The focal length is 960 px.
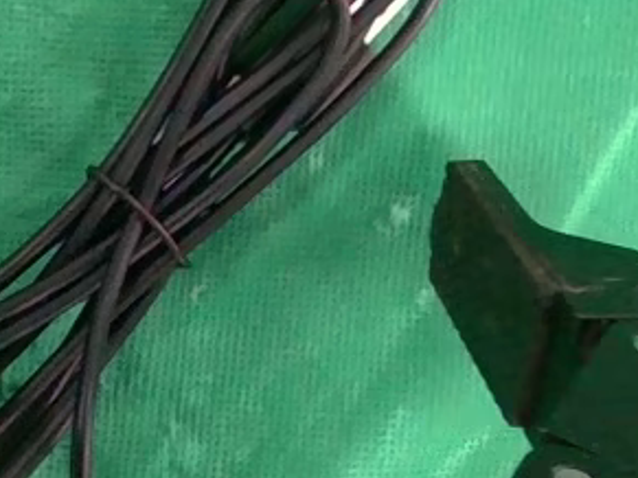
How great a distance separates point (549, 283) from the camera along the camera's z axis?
12.7cm

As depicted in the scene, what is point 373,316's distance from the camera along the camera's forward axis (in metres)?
0.172

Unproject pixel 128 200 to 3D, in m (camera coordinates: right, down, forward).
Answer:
(-0.030, -0.006, 0.148)

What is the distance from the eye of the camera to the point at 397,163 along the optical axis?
169 mm

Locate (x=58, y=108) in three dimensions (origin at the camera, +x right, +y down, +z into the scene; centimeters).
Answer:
(-4.4, -2.2, 15.6)

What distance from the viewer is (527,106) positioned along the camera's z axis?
0.172 metres

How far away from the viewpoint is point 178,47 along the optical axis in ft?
0.487

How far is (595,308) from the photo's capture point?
12.2 centimetres

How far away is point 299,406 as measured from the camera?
6.72 inches

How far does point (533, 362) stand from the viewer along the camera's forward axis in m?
0.130

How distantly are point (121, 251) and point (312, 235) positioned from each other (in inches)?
1.37

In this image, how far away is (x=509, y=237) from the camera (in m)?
0.136

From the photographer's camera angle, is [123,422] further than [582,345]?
Yes

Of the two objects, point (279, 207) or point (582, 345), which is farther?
point (279, 207)

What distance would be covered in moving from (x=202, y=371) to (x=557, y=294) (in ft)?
0.214

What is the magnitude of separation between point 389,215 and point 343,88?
0.082 ft

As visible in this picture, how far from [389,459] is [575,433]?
0.265ft

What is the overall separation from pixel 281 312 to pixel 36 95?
0.056 m

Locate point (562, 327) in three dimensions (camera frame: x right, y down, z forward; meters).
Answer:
(0.028, 0.010, 0.124)

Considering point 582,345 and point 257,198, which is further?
point 257,198

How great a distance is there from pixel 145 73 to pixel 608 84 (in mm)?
78
